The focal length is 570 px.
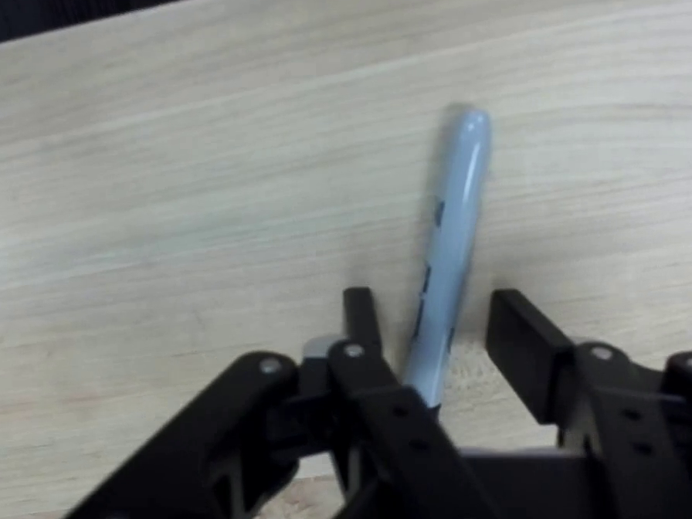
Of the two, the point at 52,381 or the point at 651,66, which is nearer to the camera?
the point at 651,66

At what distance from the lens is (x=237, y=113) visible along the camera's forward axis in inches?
6.05

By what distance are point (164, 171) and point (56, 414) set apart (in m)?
0.095

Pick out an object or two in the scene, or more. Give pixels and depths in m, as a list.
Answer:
- marker (452, 243): 0.156 m

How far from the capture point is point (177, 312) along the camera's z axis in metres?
0.175

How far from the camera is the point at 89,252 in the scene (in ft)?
0.553

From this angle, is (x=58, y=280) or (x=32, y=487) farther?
(x=32, y=487)

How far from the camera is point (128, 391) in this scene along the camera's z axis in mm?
185

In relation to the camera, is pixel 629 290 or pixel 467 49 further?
pixel 629 290

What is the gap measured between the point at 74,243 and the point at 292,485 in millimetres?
108

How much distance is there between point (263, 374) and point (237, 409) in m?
0.012

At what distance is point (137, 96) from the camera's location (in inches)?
6.02

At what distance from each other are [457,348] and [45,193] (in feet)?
0.431

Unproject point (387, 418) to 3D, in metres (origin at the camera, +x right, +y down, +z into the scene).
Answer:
(0.007, 0.027, 0.095)

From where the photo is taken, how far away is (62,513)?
7.97 inches

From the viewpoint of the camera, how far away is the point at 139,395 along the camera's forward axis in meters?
0.185

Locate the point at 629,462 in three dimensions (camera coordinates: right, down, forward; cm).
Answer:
(4.2, 3.0, 8.5)

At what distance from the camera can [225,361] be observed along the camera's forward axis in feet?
0.591
